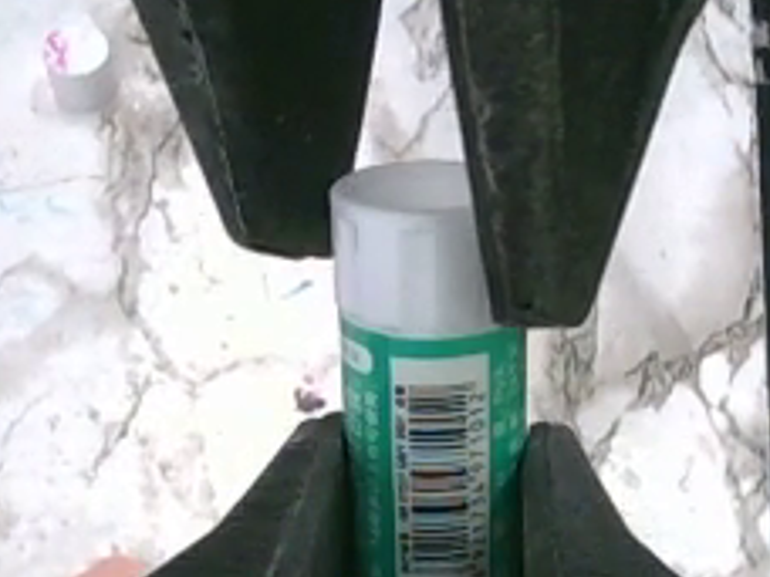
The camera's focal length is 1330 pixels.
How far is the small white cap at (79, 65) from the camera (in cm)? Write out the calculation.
Real size ≈ 2.9 cm
Opposite edges: (79, 18), (79, 113)
Size in pixels = 113 - 18 = 95 px
Distance = focal length × real size / size in pixels = 1330 × 2.9 / 95 = 40.6 cm
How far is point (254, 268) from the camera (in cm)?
40.4
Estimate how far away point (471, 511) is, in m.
0.11
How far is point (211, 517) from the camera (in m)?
0.37
